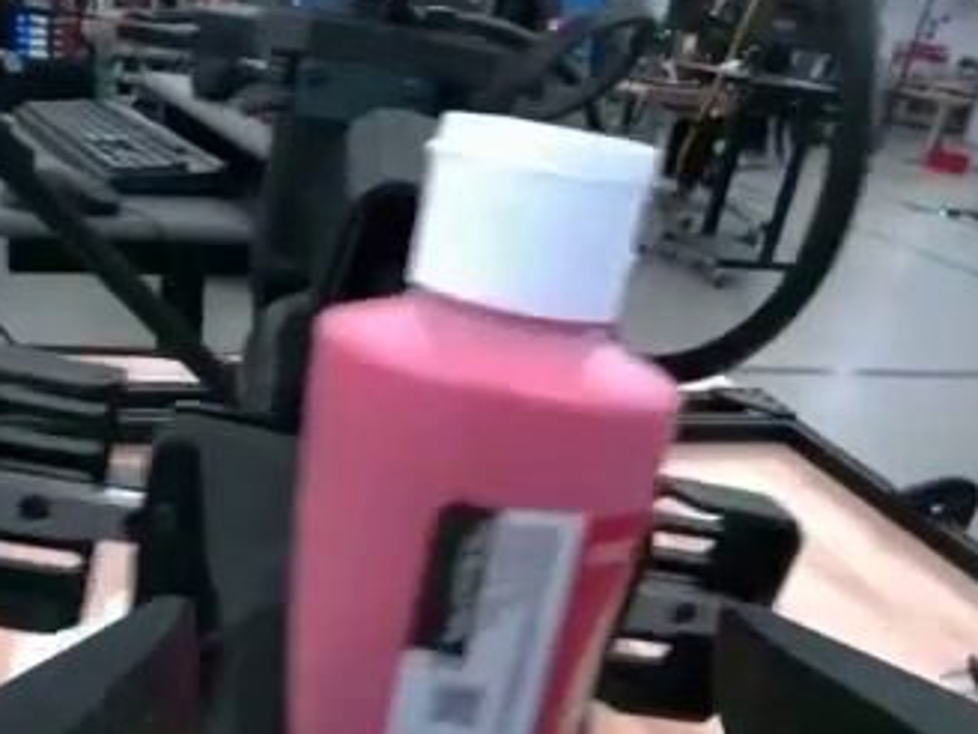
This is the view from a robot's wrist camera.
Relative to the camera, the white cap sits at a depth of 106 millimeters.
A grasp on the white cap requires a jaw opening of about 25 millimeters.
